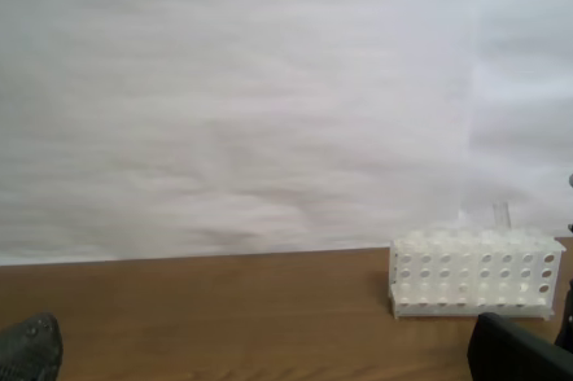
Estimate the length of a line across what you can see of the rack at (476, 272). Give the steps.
Physical size ≈ 18.9 cm
Opposite edges: (389, 272), (559, 272)
Size in the image = 559 - 389 = 170 px
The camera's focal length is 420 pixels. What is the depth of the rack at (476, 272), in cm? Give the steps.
Distance from the camera = focal length * physical size / size in the image = 420 * 18.9 / 170 = 46.7 cm
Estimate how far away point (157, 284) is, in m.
0.615
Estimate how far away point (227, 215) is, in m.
0.678
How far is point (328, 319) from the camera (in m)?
0.511
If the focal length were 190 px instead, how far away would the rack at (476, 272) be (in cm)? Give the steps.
Distance from the camera = focal length * physical size / size in the image = 190 * 18.9 / 170 = 21.1 cm
